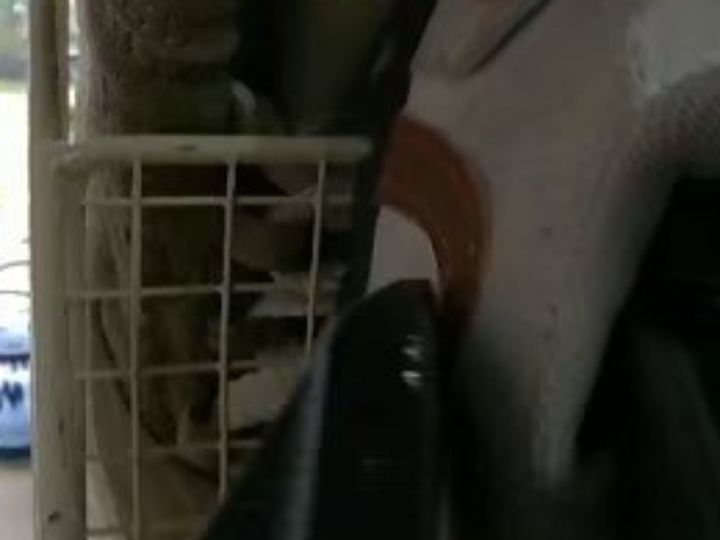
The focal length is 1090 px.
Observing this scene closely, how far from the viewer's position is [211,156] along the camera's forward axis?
149mm

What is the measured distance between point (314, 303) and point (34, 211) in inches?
1.66

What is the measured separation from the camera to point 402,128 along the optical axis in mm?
117

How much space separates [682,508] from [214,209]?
0.328ft

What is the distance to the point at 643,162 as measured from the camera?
0.247 feet

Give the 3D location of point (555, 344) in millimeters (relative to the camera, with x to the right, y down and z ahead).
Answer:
(14, 5, 80)

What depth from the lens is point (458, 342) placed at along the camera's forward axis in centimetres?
9.0

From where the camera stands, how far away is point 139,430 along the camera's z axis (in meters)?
0.175

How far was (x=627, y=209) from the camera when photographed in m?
0.077

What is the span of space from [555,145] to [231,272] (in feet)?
0.283

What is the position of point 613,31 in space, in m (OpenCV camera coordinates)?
(0.020, -0.019, 0.084)

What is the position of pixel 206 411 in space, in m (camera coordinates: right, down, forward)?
(-0.024, 0.022, 0.175)

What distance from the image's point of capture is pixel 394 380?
3.02 inches

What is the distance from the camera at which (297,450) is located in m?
0.072

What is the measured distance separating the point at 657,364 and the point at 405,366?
1.8cm

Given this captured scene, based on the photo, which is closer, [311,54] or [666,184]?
[666,184]

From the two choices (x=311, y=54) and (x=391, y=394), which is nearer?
(x=391, y=394)

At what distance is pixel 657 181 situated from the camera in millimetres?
76

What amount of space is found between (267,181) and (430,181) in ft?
0.183

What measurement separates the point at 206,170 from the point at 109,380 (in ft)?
0.135
